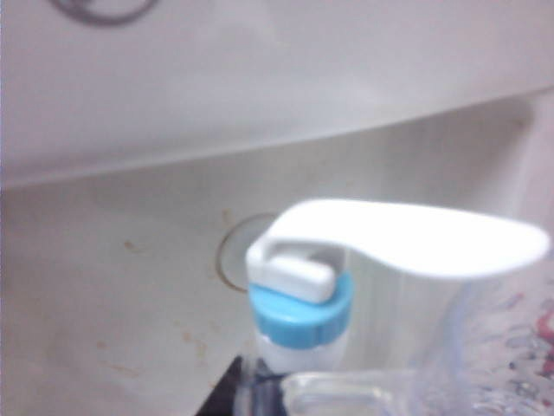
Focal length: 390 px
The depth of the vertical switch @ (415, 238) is 7.1 cm.
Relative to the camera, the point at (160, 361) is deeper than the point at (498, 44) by 7.1 cm.
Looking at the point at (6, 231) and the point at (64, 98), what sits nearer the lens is the point at (64, 98).
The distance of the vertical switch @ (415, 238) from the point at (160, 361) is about 12.1 cm.
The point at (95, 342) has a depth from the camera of 13.8 cm.
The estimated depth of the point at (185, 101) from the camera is 6.6 cm.
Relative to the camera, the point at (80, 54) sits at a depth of 5.8 cm.
